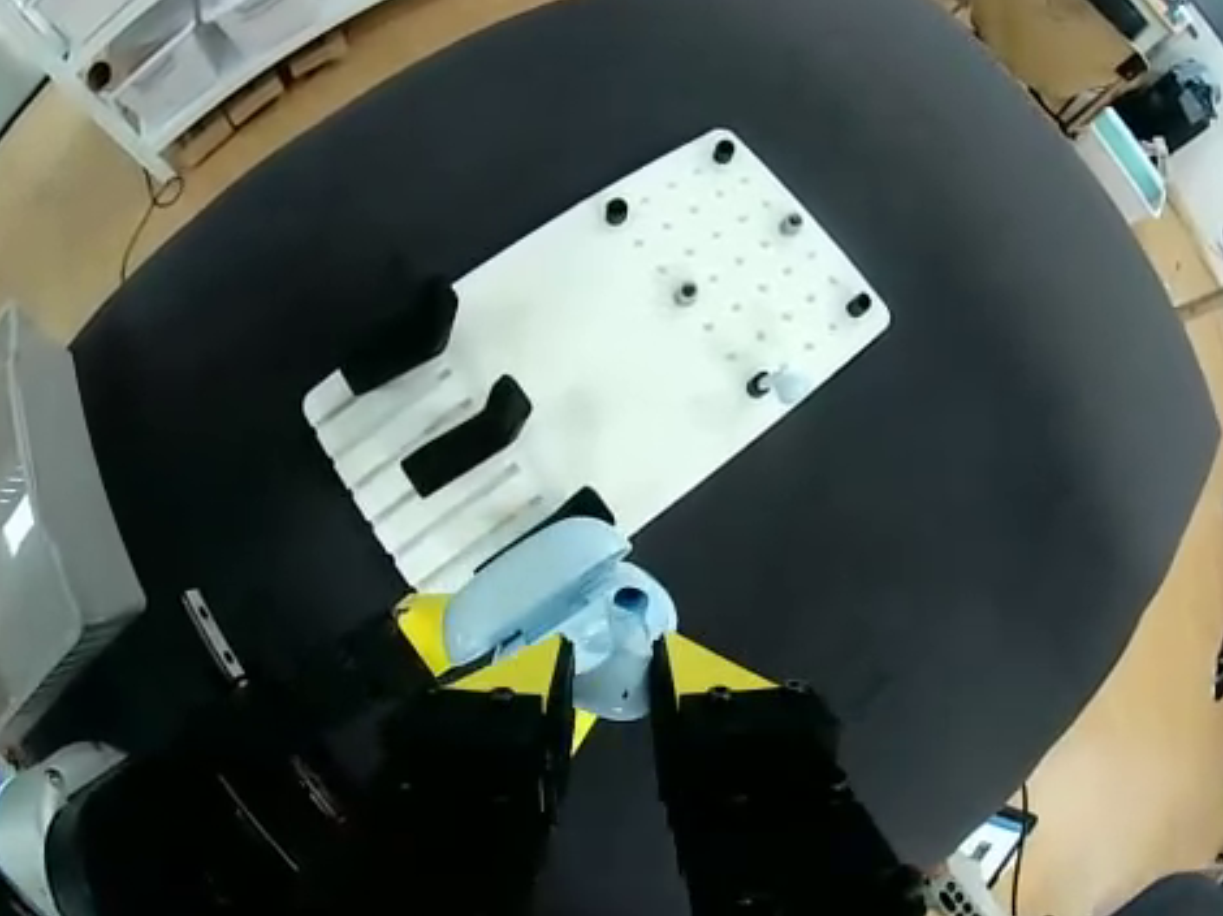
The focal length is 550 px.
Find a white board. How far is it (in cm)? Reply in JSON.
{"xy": [638, 373], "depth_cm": 27.4}
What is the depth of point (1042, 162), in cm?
33.9
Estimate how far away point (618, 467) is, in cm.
26.7
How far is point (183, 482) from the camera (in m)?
0.25
